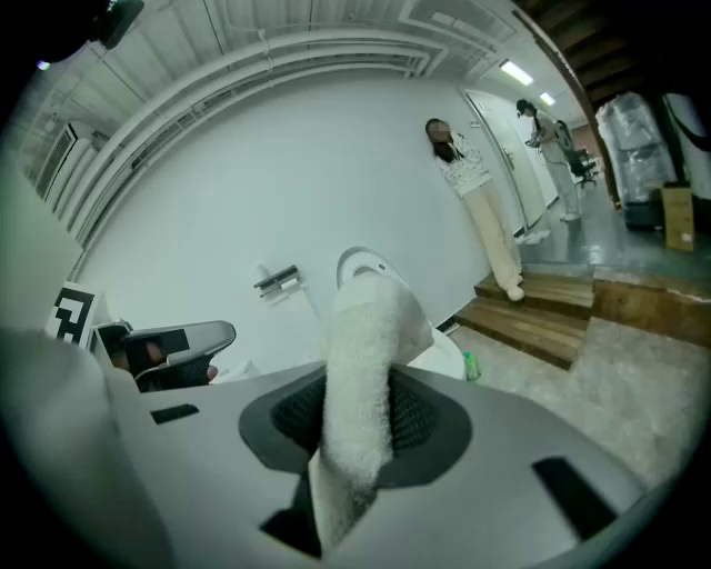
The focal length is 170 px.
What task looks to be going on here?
It looks like the toilet is being wiped down with a cloth.
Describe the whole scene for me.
A grey gripper with black textured pads holds a fluffy white cloth near a toilet against a white wall, and a second gripper with a black-and-white marker is at the left. One person stands by wooden steps on the right, and another is further back near a doorway. White pipes run along the ceiling, and a cardboard box and plastic-wrapped items sit at the far right.
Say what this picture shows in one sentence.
A fisheye wrist view of a grey gripper holding a fluffy white cloth in front of a white toilet, with two people standing in the background.
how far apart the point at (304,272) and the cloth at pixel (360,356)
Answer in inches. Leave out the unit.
41.8
